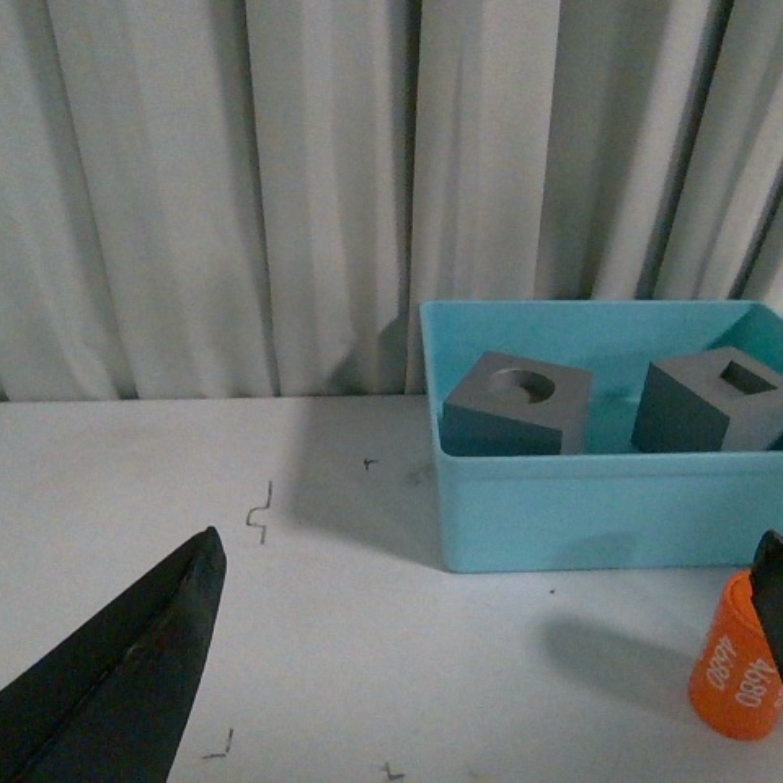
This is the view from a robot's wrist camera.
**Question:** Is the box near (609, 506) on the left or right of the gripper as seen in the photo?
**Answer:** Going by the photo, right.

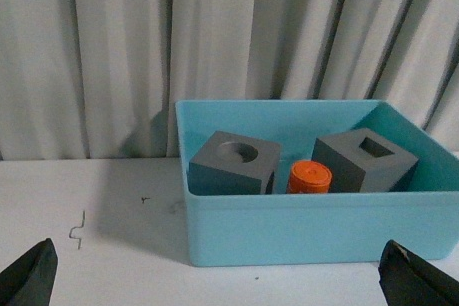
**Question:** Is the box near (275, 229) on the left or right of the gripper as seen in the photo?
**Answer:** Going by the photo, right.

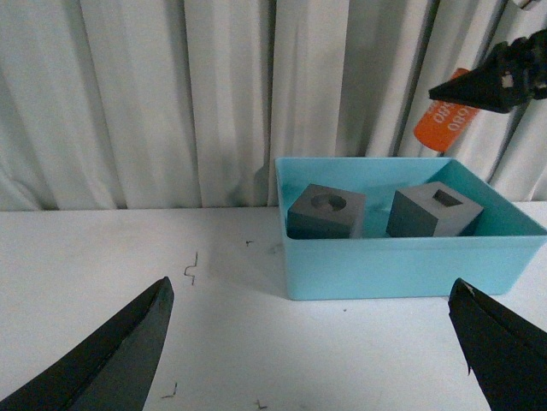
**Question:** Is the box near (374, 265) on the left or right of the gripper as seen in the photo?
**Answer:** Going by the photo, right.

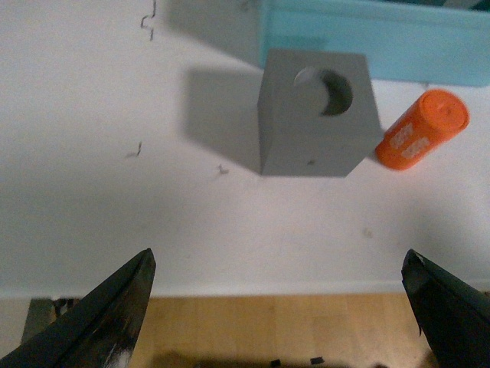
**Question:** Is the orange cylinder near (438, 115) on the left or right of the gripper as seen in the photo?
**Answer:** Going by the photo, right.

